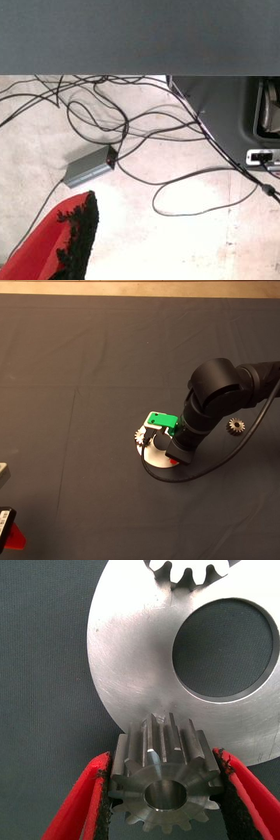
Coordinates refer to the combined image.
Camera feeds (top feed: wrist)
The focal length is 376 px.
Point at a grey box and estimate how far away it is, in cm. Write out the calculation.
Position in the image: (89, 168)
Opposite edges: (62, 179), (117, 153)
Apparent span = sqrt((117 - 62)^2 + (179 - 153)^2) = 61 px
Actual span: about 23.1 cm
Distance from the camera = focal length * actual span / apparent span = 376 * 23.1 / 61 = 142.4 cm
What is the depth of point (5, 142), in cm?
141.5
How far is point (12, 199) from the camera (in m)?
1.609
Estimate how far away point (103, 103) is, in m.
1.317
